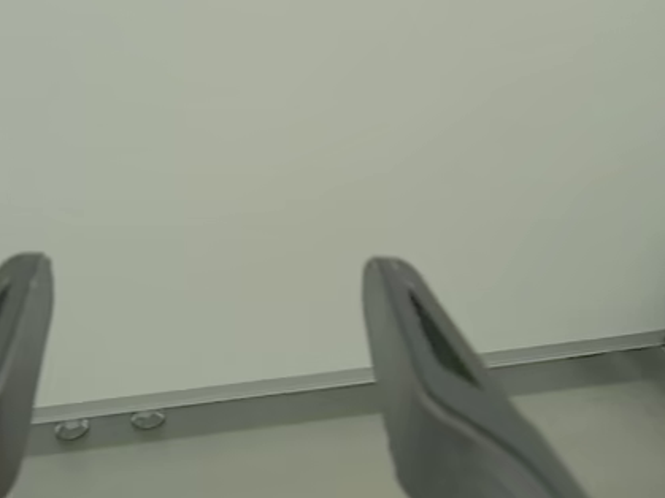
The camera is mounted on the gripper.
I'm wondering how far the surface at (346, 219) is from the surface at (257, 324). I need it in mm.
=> 133 mm.
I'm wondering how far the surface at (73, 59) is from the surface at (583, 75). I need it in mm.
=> 438 mm.
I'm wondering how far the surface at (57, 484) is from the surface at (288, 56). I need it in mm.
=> 473 mm.
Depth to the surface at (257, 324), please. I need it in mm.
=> 756 mm.
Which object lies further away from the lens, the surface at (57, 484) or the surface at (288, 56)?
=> The surface at (57, 484).
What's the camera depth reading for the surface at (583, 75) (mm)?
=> 727 mm.
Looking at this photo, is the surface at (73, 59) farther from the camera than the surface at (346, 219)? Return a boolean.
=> False
